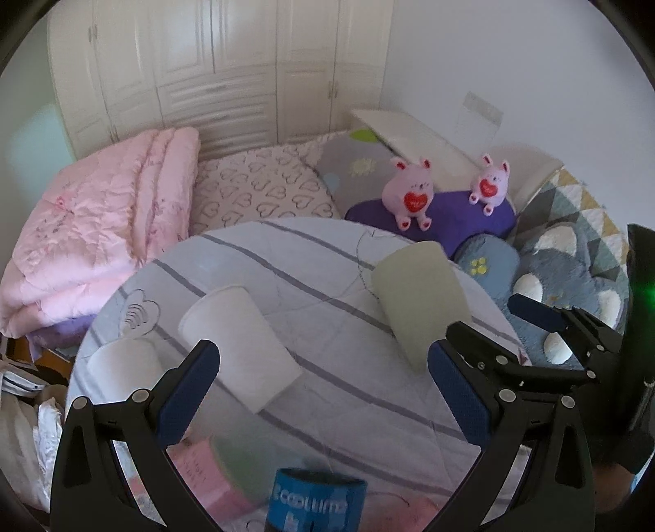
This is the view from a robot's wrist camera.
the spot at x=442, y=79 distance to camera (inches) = 37.8
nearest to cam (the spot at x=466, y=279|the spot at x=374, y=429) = spot at x=374, y=429
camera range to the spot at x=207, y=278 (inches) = 10.1
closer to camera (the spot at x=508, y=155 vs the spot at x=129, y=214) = spot at x=129, y=214
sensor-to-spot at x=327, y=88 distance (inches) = 55.9
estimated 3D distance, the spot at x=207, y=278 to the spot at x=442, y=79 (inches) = 58.2
